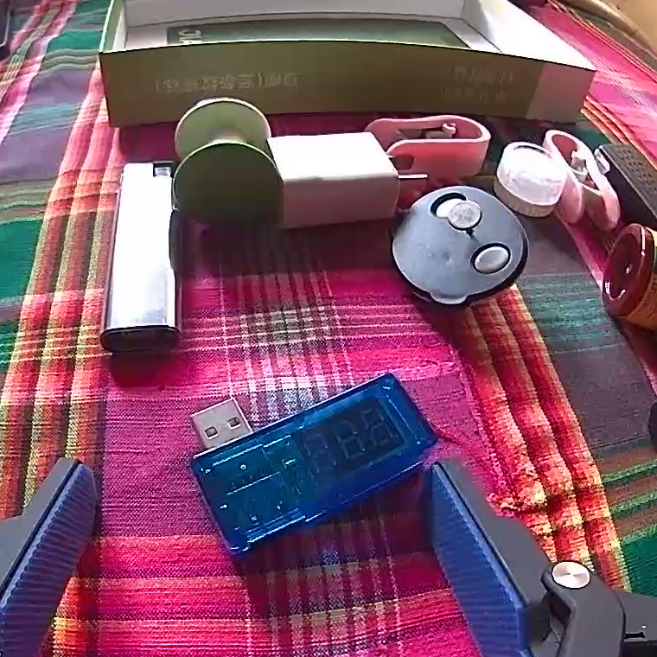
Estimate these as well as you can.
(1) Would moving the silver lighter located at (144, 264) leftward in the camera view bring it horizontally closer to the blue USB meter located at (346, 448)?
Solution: no
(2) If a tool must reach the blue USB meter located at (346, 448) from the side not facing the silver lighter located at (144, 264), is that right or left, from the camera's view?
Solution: right
